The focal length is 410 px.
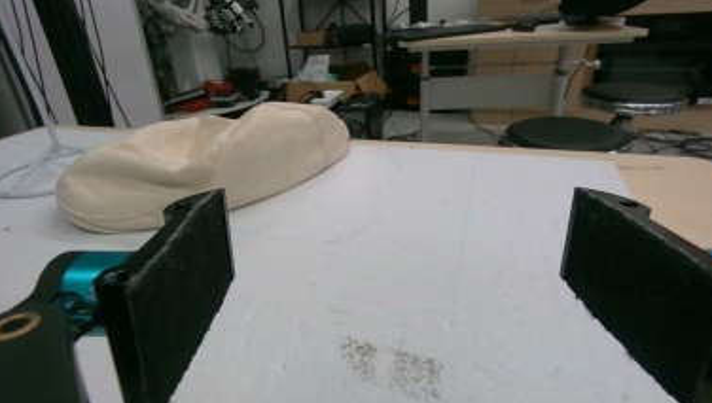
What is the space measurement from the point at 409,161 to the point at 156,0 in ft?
8.948

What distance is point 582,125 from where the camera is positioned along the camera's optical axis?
1180 mm

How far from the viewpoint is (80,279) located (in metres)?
0.070

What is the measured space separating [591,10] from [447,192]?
54.04 inches

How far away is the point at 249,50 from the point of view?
138.02 inches

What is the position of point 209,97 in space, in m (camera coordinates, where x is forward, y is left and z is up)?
(2.988, 1.074, 0.763)

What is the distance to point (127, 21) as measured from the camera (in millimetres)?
2268

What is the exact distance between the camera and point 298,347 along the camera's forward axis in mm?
212

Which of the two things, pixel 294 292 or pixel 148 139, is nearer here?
pixel 294 292

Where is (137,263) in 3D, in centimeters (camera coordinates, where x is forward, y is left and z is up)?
(6.7, 3.6, -1.0)

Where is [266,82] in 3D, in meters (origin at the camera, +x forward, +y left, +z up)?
(3.460, 0.761, 1.011)

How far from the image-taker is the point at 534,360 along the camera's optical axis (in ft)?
0.643

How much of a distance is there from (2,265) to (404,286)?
28.7 cm

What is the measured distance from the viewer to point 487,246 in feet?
0.922

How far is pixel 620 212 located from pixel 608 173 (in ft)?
1.121

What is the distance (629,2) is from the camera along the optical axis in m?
1.288

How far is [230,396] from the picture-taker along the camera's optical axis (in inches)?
7.40

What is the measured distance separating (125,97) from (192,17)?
754 mm

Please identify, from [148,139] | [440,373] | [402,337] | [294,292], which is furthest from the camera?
[148,139]

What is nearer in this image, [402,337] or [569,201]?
[402,337]

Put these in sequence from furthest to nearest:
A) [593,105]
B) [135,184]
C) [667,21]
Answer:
[667,21]
[593,105]
[135,184]

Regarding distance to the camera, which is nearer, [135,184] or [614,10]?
[135,184]

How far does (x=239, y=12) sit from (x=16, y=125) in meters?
1.627
